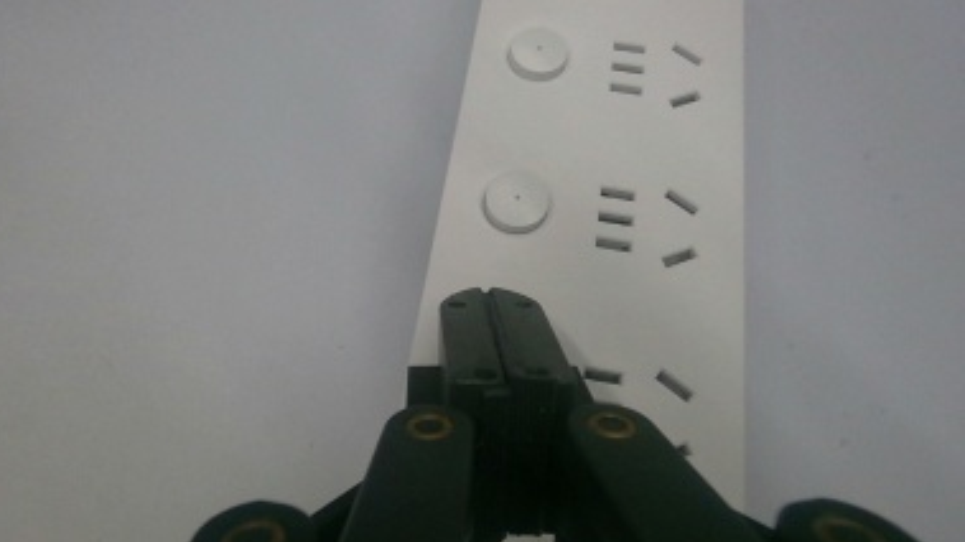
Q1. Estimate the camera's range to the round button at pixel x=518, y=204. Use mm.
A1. 121 millimeters.

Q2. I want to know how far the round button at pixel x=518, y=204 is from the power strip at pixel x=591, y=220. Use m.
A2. 0.017 meters.

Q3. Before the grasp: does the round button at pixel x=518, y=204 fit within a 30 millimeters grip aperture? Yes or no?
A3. Yes.

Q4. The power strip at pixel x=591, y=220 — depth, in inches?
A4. 4.8 inches.

